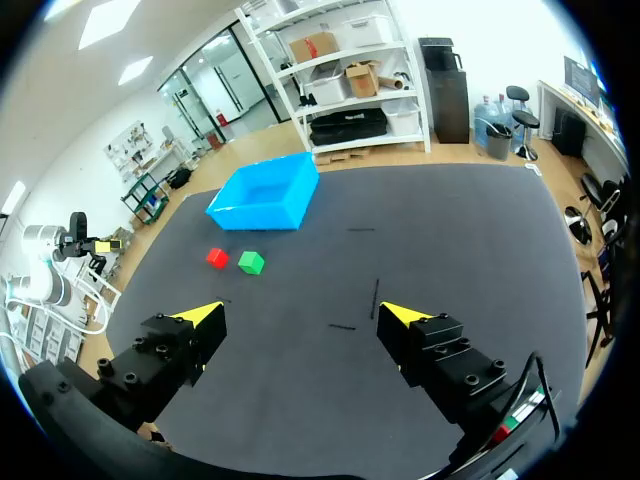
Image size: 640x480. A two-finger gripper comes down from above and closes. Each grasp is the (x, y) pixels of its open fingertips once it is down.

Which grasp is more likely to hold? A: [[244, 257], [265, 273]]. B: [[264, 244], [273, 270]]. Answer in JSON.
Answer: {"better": "A", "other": "slips"}

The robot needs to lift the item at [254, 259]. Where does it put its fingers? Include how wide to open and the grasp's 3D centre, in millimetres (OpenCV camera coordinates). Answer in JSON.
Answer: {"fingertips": [[244, 279], [263, 251]], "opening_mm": 65, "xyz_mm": [-100, 58, 374]}

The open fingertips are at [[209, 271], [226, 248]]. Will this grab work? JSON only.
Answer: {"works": true}

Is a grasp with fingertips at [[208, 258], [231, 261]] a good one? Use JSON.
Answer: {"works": true}

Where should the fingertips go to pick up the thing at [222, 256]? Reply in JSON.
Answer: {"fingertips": [[214, 270], [227, 251]]}

